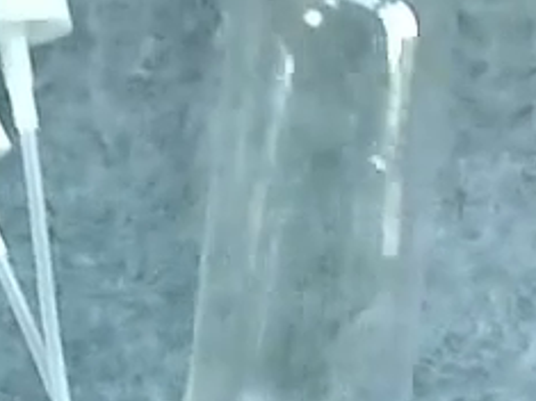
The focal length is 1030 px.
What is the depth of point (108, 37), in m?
0.20
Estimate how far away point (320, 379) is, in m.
0.21
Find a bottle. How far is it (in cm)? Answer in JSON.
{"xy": [327, 137], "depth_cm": 20.8}
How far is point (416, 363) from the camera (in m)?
0.22
